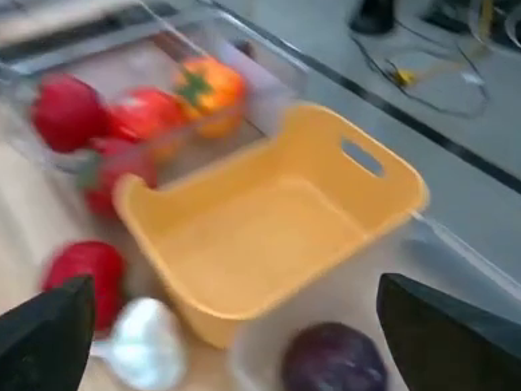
the orange-yellow basket seen at 269,216 lateral displacement	right by 5 centimetres
gripper advance to level with the orange-yellow basket seen at 269,216	28 centimetres
